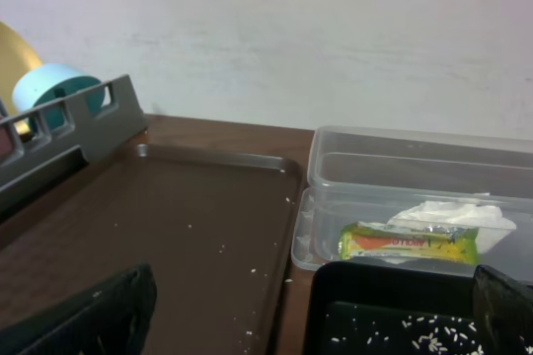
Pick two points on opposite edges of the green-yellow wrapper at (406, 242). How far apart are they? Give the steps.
Real size: about 13.4 cm
Edge pixels: (340, 240), (475, 245)
Size in pixels = sqrt((475 - 340)^2 + (245 - 240)^2) = 135 px
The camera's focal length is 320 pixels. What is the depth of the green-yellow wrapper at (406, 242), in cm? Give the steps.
Depth = focal length * real size / size in pixels = 320 * 13.4 / 135 = 31.8 cm
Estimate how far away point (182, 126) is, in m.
0.609
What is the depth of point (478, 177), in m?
0.388
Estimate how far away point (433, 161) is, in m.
0.387
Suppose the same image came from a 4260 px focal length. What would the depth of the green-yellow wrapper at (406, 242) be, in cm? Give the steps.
Depth = focal length * real size / size in pixels = 4260 * 13.4 / 135 = 422.8 cm
